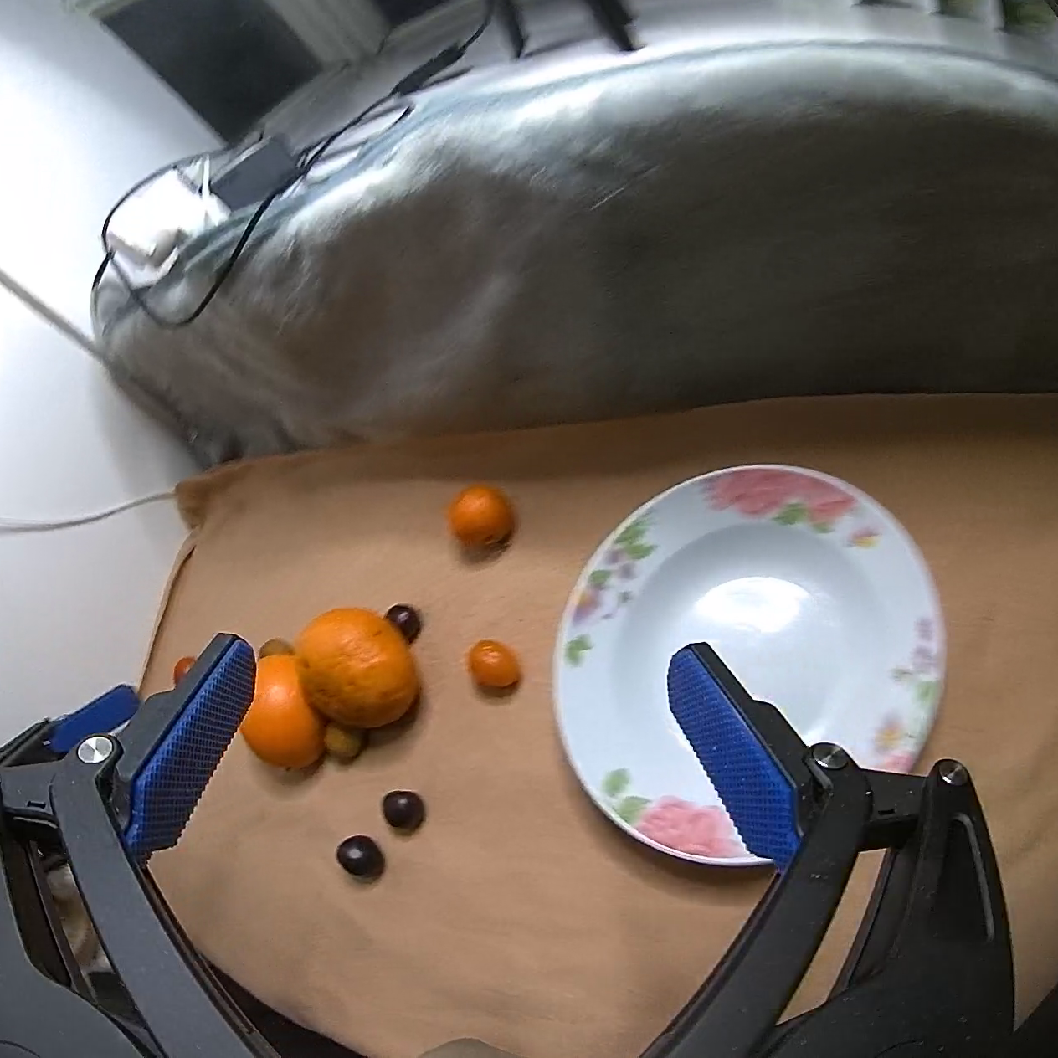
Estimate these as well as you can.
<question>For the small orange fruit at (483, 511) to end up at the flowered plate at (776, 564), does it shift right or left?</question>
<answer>right</answer>
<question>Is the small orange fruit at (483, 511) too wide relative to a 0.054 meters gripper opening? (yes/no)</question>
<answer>no</answer>
